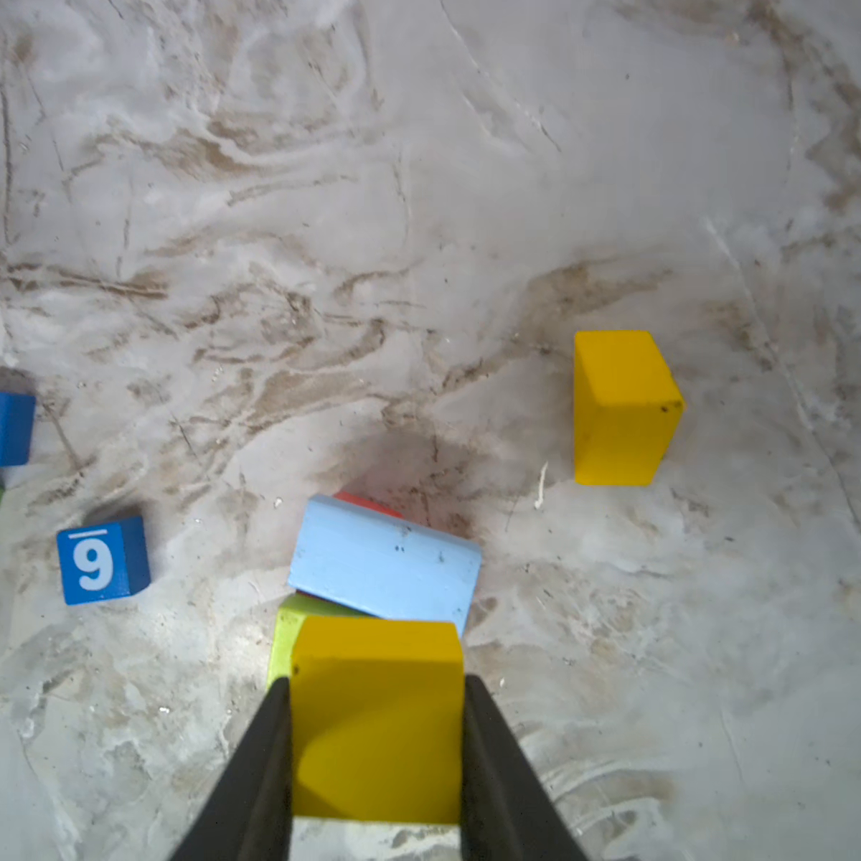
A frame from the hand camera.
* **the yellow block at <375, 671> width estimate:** 29 mm
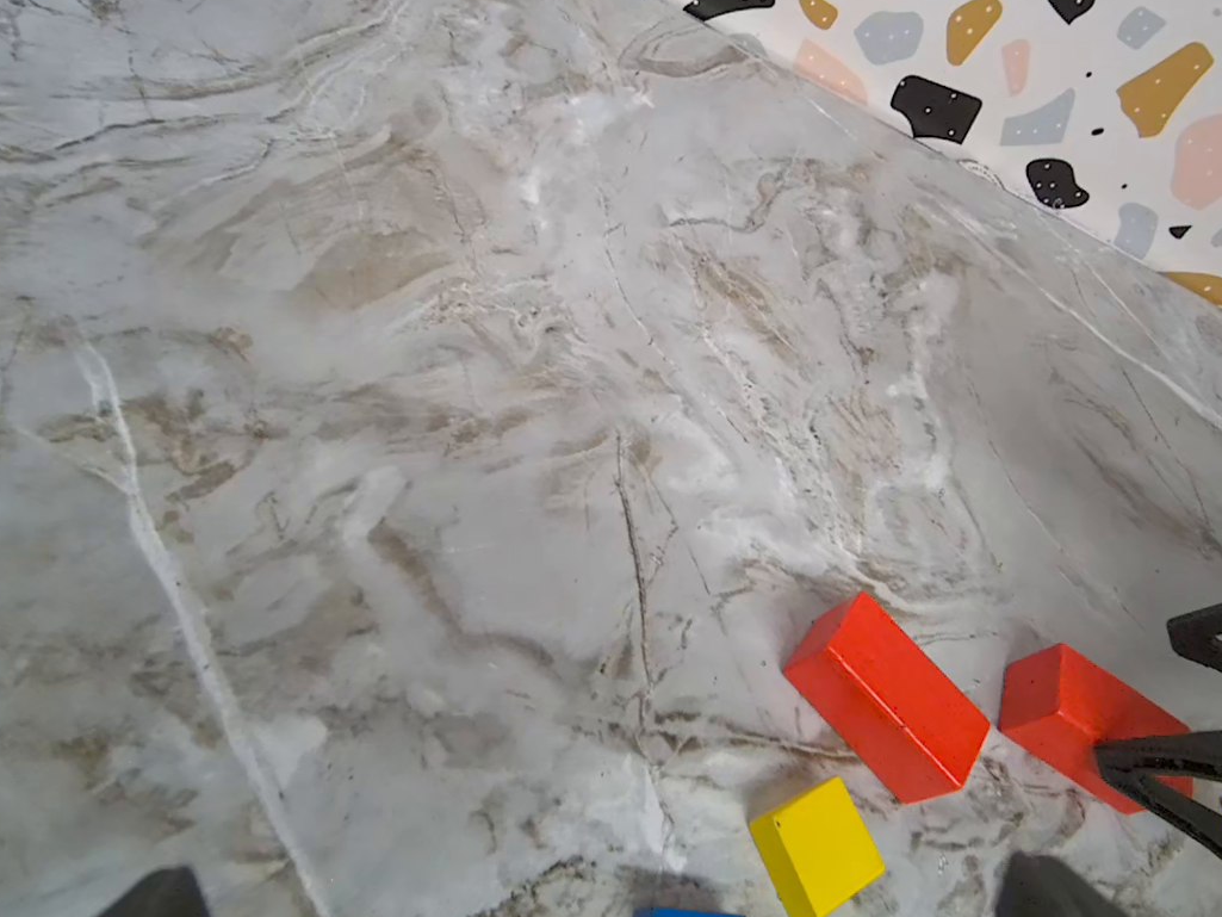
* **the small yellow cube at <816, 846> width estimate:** 34 mm
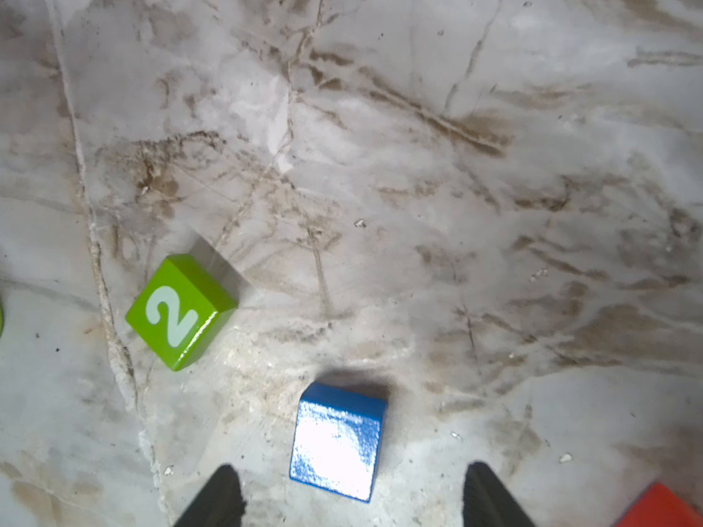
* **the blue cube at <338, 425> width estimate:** 30 mm
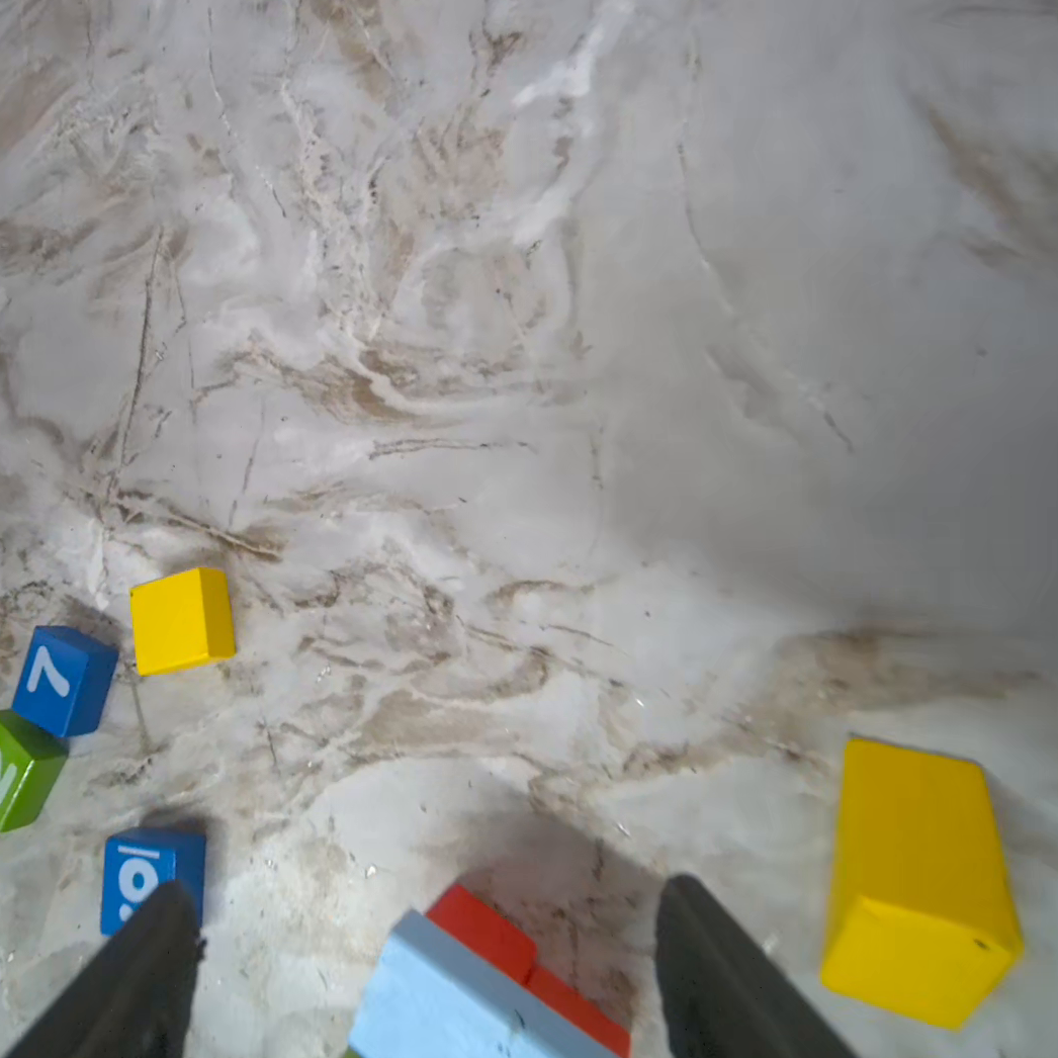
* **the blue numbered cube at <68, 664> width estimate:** 32 mm
